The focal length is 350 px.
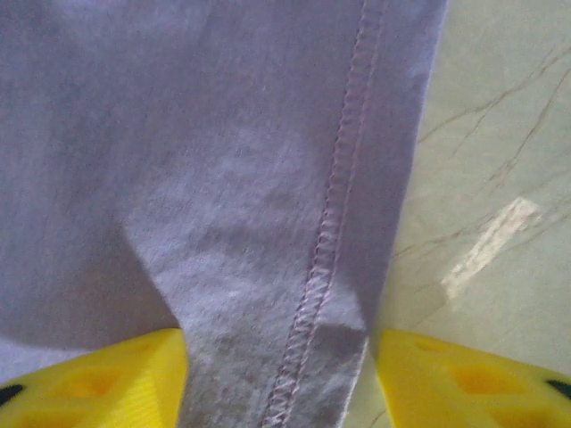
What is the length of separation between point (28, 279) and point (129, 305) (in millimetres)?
29

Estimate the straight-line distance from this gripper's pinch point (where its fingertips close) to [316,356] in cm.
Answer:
0.9

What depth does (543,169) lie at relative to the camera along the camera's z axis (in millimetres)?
86

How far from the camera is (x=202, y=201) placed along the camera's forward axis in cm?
9.1

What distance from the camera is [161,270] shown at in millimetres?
93

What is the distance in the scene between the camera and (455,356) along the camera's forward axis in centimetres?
7.3

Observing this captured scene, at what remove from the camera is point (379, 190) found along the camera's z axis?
89mm

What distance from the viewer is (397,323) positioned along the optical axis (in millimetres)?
91

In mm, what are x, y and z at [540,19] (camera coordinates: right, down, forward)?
(62, -47, 83)

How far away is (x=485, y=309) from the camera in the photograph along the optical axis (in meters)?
0.090

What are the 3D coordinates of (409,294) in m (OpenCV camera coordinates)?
(0.034, 0.021, 0.091)

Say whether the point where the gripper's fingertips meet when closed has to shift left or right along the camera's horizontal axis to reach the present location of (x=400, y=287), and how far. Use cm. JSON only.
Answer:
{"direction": "right", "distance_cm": 3.0}

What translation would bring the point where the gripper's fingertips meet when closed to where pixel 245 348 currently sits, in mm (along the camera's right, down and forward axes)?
(-10, 1, 2)

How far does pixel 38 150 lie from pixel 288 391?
9.3cm

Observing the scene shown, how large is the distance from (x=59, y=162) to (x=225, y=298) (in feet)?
0.187

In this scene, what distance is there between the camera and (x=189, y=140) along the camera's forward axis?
9.0cm

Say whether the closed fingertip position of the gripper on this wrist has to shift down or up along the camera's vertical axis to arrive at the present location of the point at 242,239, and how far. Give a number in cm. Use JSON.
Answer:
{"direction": "up", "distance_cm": 2.9}

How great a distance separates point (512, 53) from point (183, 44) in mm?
82

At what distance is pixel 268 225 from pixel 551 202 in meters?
0.071

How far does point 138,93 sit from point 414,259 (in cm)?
8.3

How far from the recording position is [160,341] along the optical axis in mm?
81

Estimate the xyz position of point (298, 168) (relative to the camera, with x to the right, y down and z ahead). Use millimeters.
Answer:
(5, -12, 90)
